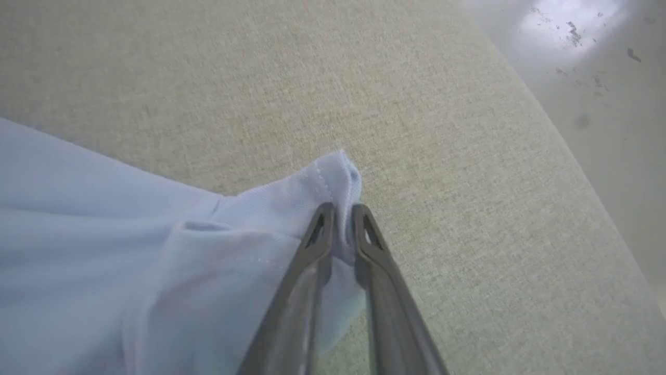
Input: What's the depth to the point at (254, 165)?
Output: Measured from the camera, the point at (254, 165) is 4.8 inches away.
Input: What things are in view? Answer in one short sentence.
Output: A piece of cloth, a beige textured surface, a shiny grey area beyond it and your gripper's fingers are in view.
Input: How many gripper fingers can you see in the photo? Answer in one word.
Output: Two
Input: need distance the garment at (129, 234) to the point at (477, 179)
Output: The point at (477, 179) lies at a distance from the garment at (129, 234) of about 6.9 inches.
Input: I'd like the distance from the camera to the point at (591, 216).
Output: In camera coordinates, the point at (591, 216) has a depth of 5.7 inches.
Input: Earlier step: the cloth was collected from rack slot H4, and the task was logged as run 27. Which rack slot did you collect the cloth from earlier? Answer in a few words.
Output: Rack slot H4
Input: what depth is the garment at (129, 234) at
Output: The camera is separated from the garment at (129, 234) by 4.3 inches.
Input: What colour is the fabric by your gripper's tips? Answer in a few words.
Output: Pale blue
